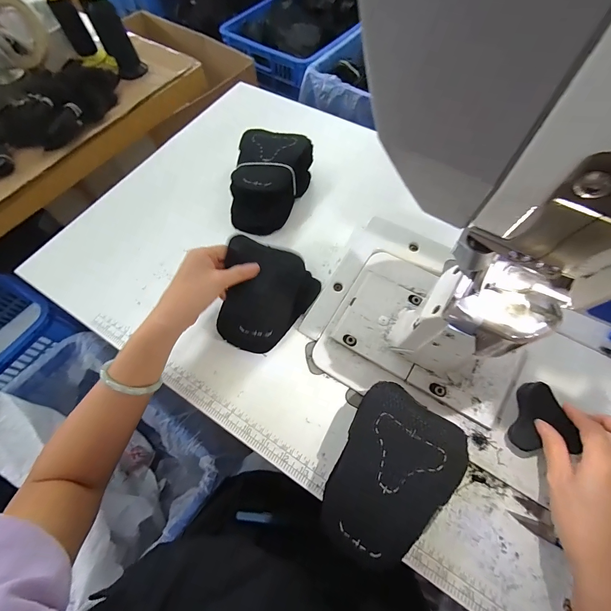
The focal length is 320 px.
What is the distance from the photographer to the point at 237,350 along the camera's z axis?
1.316 ft

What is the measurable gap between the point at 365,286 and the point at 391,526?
0.836 ft

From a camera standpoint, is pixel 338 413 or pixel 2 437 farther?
pixel 2 437

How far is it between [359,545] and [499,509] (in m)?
0.159

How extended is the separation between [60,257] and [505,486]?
2.099 feet

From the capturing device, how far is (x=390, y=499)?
0.280 m

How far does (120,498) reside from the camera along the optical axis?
56.9cm

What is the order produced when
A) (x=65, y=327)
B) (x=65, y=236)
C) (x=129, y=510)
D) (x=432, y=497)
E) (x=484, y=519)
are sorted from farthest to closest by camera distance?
(x=65, y=327) → (x=129, y=510) → (x=65, y=236) → (x=484, y=519) → (x=432, y=497)

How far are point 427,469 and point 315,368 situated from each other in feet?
0.521

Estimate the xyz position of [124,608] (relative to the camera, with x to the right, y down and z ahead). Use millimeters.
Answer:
(-111, 185, 195)

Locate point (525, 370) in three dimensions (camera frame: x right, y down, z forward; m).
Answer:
(0.247, 0.073, 0.360)

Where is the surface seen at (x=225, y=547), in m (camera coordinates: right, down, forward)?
(-0.069, 0.209, 0.275)

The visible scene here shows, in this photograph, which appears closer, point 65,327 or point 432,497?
point 432,497

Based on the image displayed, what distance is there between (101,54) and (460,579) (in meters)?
1.035

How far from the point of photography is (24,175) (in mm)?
531

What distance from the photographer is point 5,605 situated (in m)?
0.177

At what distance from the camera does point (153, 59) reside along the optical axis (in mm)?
670

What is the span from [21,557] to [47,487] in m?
0.113

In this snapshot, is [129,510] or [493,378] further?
[129,510]

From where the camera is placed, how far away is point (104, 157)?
623mm

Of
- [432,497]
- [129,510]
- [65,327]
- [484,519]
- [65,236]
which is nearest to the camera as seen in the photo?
[432,497]

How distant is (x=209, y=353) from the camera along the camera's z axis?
401 mm

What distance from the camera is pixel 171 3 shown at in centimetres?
132.5
